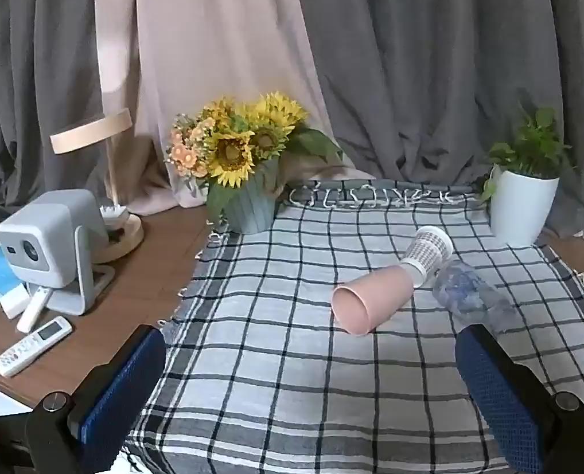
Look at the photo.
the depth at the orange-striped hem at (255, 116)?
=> not in frame
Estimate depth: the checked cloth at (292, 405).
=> 37.7 centimetres
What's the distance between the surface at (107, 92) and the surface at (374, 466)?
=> 88.4 centimetres
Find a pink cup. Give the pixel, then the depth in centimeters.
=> (372, 299), 44.0 centimetres
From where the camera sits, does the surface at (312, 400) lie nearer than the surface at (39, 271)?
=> yes
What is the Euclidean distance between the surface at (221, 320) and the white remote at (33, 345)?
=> 32.7 centimetres
